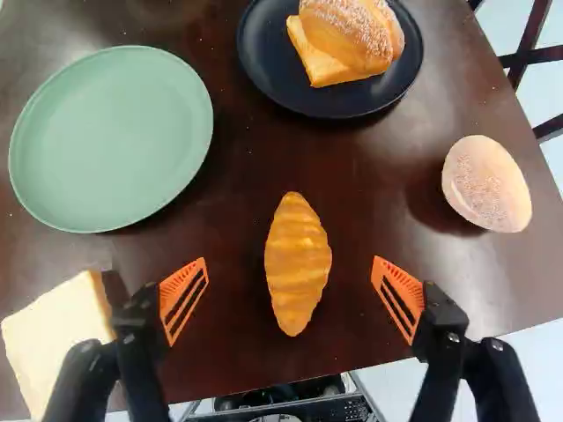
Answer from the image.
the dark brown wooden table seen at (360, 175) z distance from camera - 10.0 inches
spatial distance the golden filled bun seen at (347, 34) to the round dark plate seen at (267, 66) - 4.3 inches
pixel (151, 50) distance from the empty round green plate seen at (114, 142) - 5.3 inches
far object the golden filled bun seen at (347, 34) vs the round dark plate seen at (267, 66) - The round dark plate
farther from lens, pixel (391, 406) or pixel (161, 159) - Pixel (391, 406)
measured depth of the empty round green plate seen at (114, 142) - 10.5 inches
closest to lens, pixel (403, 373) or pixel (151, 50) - Pixel (151, 50)
